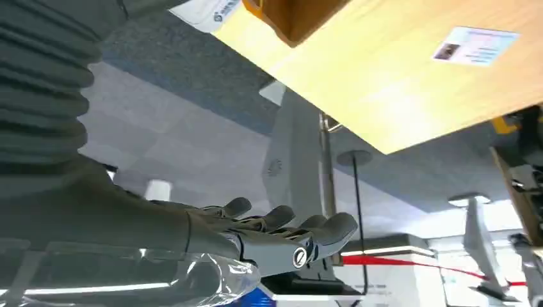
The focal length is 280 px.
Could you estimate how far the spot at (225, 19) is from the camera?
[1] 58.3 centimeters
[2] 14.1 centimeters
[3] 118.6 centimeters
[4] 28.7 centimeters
4
